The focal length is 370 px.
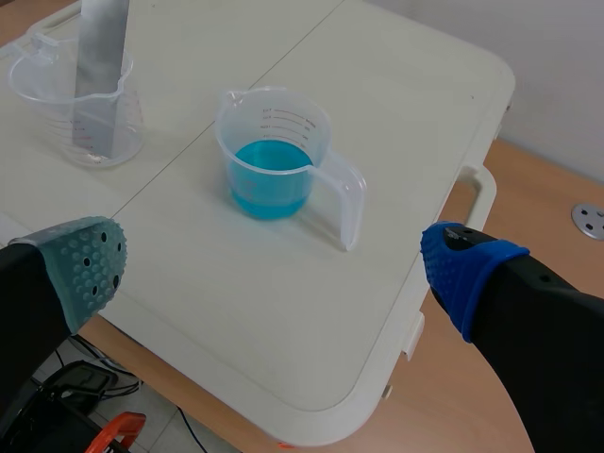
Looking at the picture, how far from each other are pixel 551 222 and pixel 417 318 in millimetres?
516

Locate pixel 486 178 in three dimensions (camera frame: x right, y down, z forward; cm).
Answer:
(20.9, -5.3, 43.0)

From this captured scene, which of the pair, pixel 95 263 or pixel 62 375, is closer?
pixel 95 263

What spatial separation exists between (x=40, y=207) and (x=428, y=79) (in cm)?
46.6

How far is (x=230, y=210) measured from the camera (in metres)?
0.352

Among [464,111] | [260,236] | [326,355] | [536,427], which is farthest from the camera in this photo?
[464,111]

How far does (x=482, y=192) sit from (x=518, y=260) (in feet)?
1.220

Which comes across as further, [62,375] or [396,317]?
[62,375]

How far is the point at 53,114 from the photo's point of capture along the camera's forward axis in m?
0.322

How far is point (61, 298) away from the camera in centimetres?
8.7

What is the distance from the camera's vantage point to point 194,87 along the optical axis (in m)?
0.431

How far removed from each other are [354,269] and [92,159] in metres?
0.269

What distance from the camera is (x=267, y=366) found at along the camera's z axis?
0.937 feet

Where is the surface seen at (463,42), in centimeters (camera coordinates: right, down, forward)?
(22.8, -26.6, 53.6)

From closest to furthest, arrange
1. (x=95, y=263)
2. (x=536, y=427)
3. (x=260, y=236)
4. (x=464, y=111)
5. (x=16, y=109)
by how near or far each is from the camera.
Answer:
(x=536, y=427) < (x=95, y=263) < (x=260, y=236) < (x=16, y=109) < (x=464, y=111)

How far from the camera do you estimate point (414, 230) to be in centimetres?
36.7

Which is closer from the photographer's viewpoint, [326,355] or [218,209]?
[326,355]

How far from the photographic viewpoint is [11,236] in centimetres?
31.5

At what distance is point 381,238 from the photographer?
35.8cm

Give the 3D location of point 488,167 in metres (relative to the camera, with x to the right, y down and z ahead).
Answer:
(0.364, -0.114, 0.741)

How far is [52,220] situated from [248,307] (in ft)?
0.636

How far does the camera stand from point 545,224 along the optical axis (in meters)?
0.686

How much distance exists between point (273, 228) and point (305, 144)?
8.5cm
